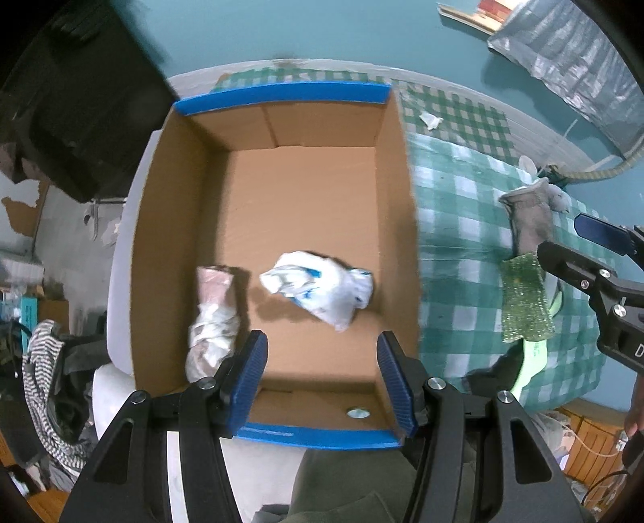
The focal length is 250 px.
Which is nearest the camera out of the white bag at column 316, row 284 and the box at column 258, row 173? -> The white bag.
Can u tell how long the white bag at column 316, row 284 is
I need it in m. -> 0.099 meters.
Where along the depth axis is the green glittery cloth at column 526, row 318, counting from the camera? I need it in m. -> 0.213 meters.
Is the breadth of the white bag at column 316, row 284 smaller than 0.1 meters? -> Yes.
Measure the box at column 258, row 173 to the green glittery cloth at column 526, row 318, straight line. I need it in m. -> 0.373 meters.
